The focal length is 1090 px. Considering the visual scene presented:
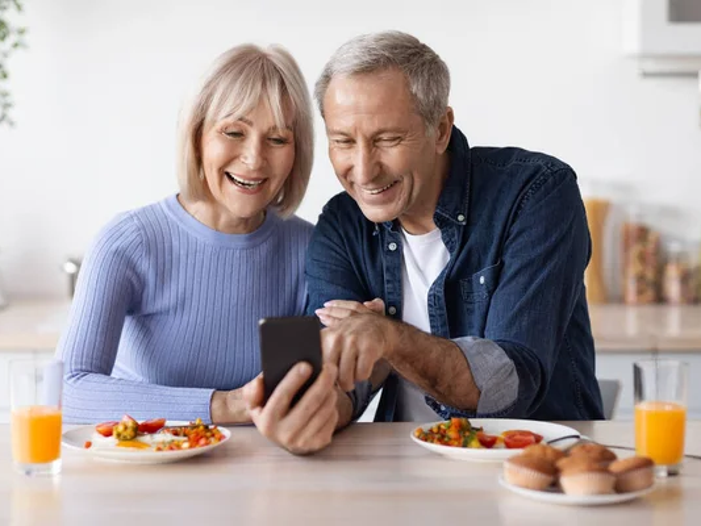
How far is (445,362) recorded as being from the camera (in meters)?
1.72

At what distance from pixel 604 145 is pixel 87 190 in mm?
1608

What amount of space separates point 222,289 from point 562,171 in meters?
0.69

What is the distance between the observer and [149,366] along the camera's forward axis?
2083mm

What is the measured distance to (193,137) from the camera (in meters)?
2.08

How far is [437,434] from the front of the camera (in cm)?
156

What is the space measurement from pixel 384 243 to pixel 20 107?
1.72 m

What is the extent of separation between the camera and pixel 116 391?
1.87 metres

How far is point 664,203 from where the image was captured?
342 centimetres

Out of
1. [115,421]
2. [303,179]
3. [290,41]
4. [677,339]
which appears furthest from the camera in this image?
[290,41]

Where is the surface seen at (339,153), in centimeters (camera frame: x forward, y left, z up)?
(195, 2, 20)

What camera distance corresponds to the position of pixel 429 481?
4.63 feet

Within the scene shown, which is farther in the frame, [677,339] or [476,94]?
[476,94]

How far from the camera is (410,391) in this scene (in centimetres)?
202

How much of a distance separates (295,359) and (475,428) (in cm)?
31

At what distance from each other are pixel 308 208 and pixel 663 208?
3.62 ft

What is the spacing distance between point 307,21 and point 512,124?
70cm

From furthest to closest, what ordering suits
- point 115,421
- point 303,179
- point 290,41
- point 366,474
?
1. point 290,41
2. point 303,179
3. point 115,421
4. point 366,474

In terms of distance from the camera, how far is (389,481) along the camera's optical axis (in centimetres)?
141

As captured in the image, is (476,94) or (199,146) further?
(476,94)

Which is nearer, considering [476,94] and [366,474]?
[366,474]

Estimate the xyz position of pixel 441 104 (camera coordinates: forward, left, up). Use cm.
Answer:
(198, -16, 29)

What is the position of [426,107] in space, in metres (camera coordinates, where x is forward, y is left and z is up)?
(1.95, -0.14, 0.28)
